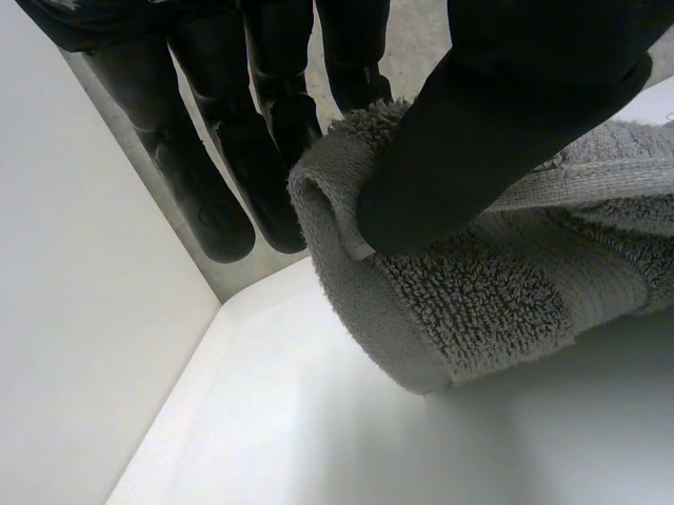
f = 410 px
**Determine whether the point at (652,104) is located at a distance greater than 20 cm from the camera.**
yes

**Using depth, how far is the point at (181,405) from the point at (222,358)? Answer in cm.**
6.6

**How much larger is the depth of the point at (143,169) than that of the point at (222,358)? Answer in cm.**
18.0

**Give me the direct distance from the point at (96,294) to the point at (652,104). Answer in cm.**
69.9

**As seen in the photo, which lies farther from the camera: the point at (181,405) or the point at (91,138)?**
point at (91,138)

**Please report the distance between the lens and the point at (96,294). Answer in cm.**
41.7

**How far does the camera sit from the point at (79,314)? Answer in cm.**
38.2

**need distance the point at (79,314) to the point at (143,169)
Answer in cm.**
31.0

